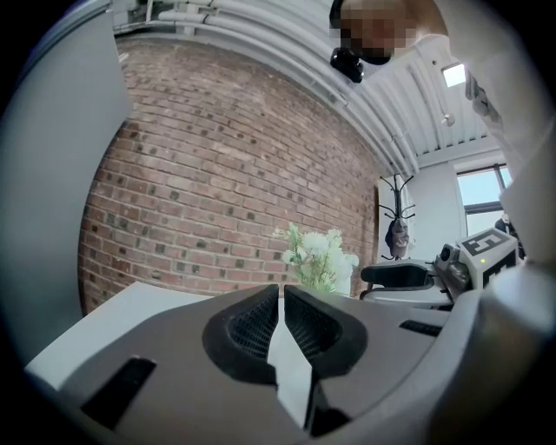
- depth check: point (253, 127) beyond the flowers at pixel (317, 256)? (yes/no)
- yes
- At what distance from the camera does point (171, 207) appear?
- Point (171, 207) is at a depth of 46.0 cm.
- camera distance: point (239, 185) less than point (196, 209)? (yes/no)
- no
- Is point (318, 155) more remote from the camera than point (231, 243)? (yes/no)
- yes
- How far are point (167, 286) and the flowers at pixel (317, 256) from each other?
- Point (167, 286) and the flowers at pixel (317, 256) are 60.8 cm apart.
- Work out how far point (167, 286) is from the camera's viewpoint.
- The distance from the camera to point (167, 286) is 41.9 cm.
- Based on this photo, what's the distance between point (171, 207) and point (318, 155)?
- The vector from point (171, 207) to point (318, 155) has a length of 97.0 cm.
